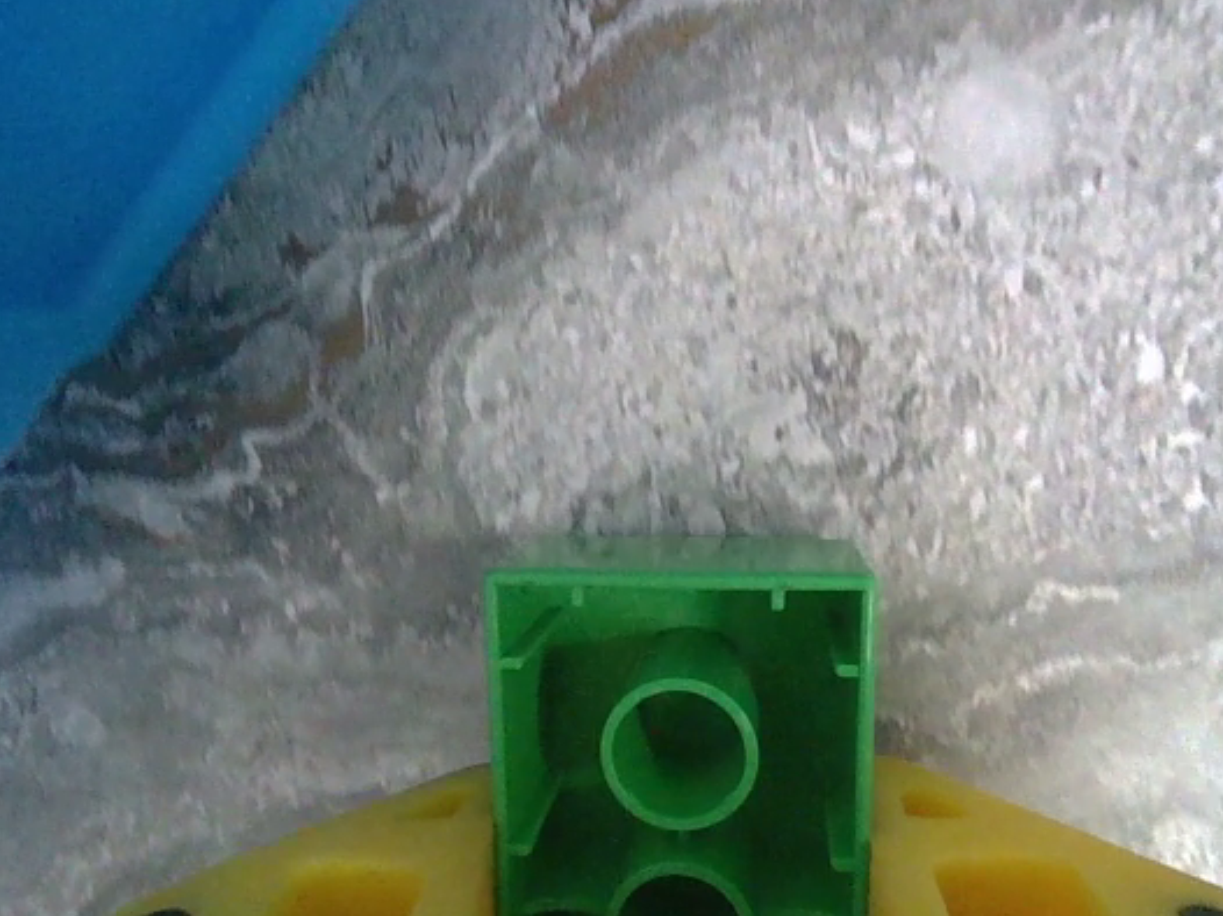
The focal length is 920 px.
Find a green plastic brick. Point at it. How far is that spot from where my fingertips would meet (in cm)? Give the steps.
Where the fingertips would meet: pixel (675, 819), depth ≈ 9.3 cm
Green plastic brick: pixel (684, 682), depth ≈ 7.4 cm
Ahead = object depth − fingertip depth = 7.4 − 9.3 = -1.9 cm
Right of the fingertips ≈ 0.1 cm
Down from the fingertips ≈ -1.8 cm
Straight-line distance = √(ahead² + right² + down²) = √((-1.9)² + 0.1² + (-1.8)²) = 2.6 cm
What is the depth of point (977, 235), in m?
0.088
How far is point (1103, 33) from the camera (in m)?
0.084
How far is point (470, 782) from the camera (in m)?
0.084
